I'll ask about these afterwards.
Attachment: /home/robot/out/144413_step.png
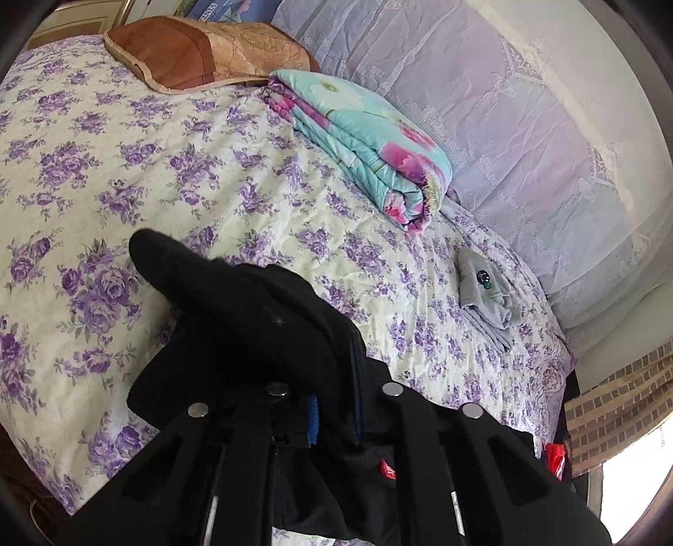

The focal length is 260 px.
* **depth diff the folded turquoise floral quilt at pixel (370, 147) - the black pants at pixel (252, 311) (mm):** 347
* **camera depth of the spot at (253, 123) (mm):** 347
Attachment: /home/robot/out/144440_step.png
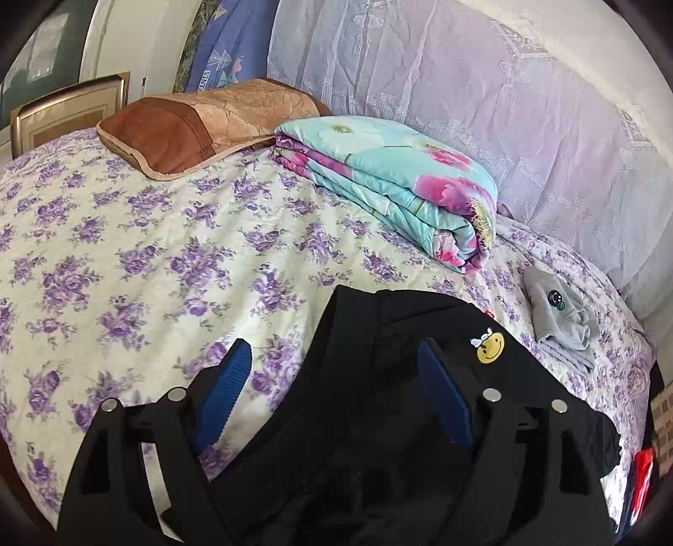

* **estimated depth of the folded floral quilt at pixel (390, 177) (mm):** 382
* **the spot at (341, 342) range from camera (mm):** 204
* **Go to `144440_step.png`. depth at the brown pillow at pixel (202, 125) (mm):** 346
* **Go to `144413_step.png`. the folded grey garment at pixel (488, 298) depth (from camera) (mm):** 544
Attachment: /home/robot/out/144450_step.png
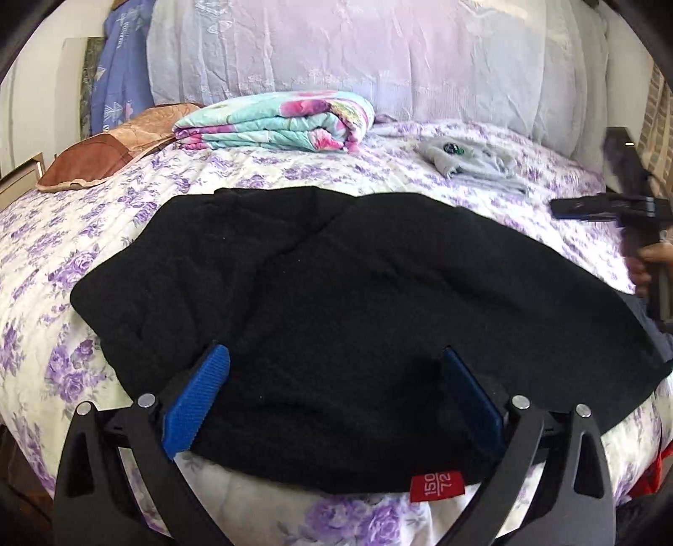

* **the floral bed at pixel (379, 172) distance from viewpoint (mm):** 389
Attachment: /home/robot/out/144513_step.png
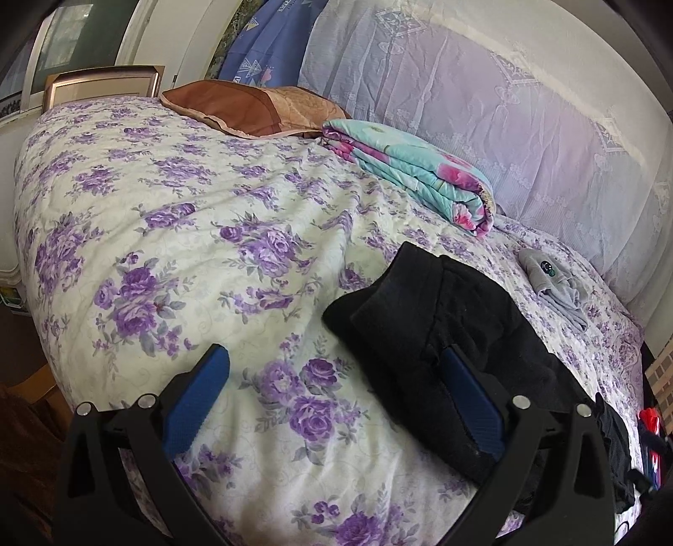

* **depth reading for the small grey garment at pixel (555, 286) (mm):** 466
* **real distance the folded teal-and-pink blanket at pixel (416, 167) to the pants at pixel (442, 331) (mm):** 466
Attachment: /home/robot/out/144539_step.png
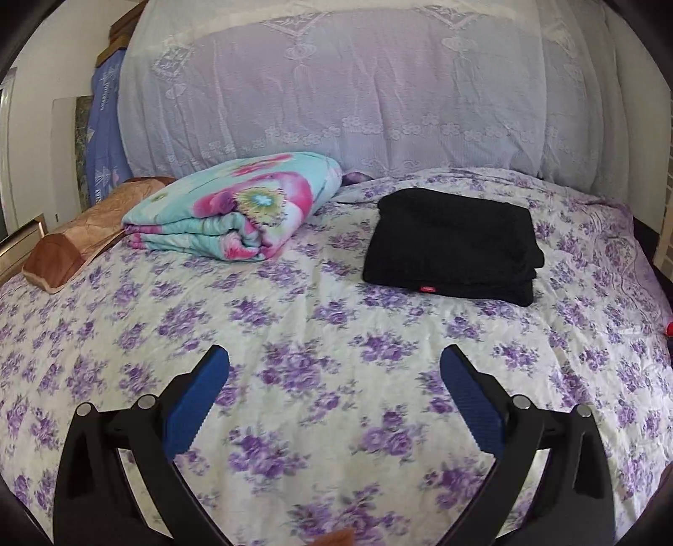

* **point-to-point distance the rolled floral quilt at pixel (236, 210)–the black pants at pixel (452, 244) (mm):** 324
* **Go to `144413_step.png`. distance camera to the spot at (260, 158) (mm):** 314
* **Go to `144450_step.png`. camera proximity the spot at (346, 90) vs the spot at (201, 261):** spot at (201, 261)
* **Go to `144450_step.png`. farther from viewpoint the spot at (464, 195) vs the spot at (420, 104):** spot at (420, 104)
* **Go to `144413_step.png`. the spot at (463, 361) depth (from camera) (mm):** 405
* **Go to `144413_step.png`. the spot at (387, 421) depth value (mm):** 68
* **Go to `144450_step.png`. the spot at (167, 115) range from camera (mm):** 528
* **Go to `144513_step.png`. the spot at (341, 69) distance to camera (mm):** 764
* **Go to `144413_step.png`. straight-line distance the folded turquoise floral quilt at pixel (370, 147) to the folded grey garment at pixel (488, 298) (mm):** 437
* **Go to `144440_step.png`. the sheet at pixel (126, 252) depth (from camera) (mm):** 207
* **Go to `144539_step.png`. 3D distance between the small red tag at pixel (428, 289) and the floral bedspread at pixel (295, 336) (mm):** 186
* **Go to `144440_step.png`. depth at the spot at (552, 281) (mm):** 418
